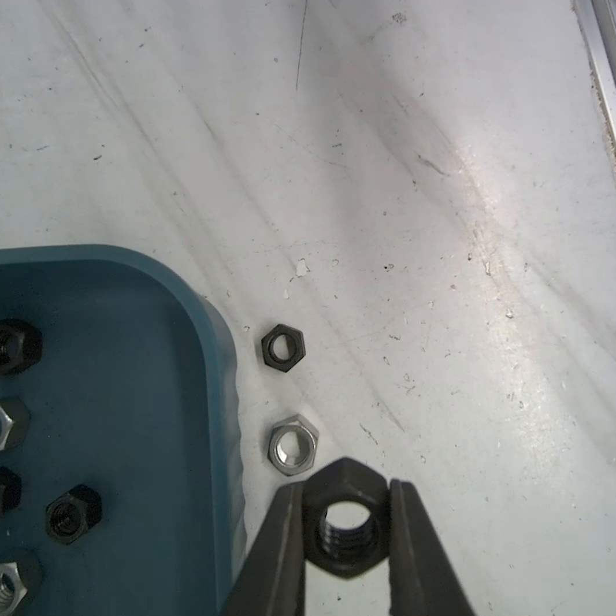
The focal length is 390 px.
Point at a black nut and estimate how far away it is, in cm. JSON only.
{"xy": [9, 343], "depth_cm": 19.4}
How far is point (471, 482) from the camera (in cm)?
20.2
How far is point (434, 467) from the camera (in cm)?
20.2
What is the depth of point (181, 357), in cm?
20.0
